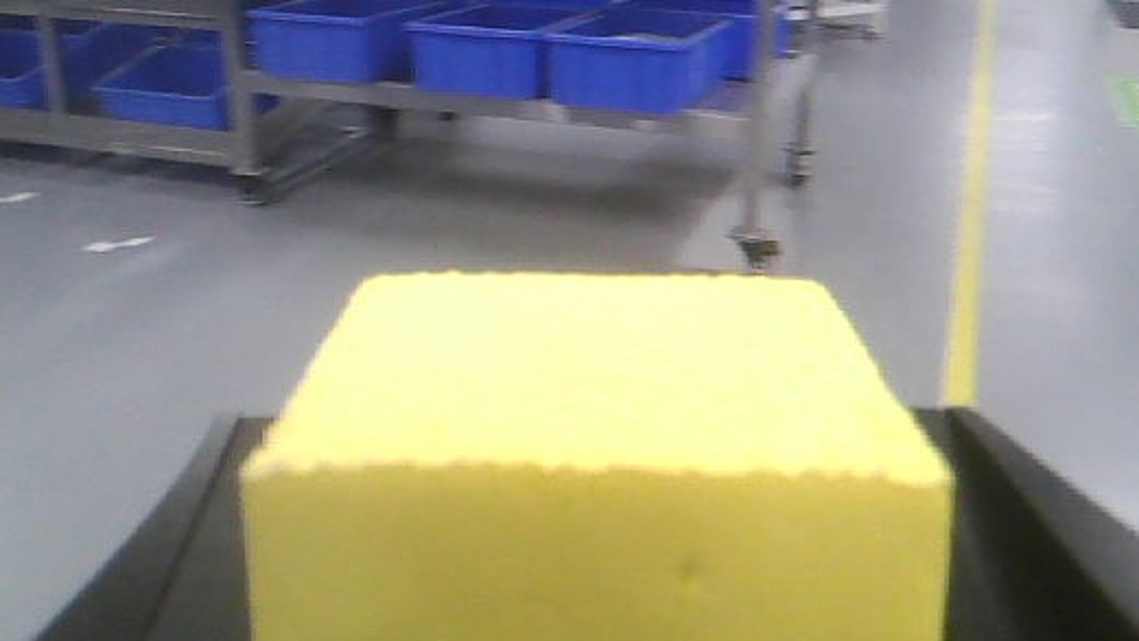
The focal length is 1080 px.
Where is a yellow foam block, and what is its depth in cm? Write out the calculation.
Position in the image: (597, 510)
Edge pixels: (243, 510), (952, 510)
Span in the image = 952 − 243 = 709 px
True span ≈ 5.0 cm
Distance = focal length × true span ÷ span in the image = 1080 × 5.0 ÷ 709 = 7.6 cm
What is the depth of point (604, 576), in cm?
7.6
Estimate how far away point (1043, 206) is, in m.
2.917
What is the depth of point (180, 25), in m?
2.810
